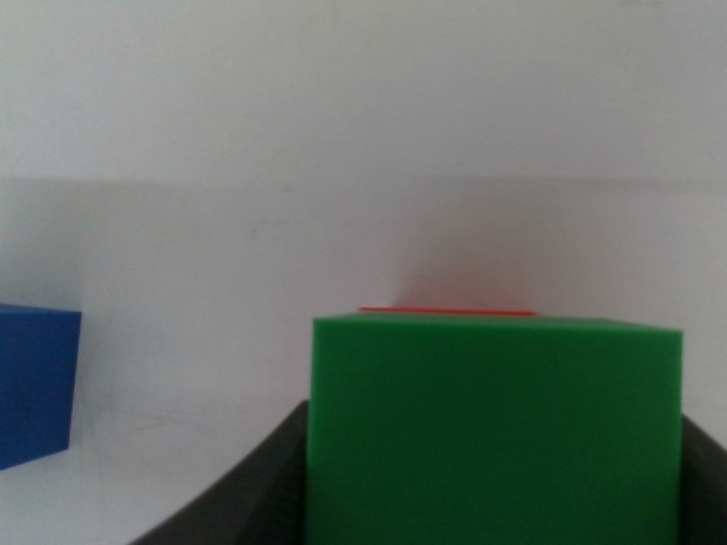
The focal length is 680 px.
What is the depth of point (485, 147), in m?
0.24
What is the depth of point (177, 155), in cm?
25.0
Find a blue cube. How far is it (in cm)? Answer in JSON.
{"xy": [17, 339], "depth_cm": 21.7}
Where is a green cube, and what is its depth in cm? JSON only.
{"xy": [496, 418], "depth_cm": 9.6}
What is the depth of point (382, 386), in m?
0.10
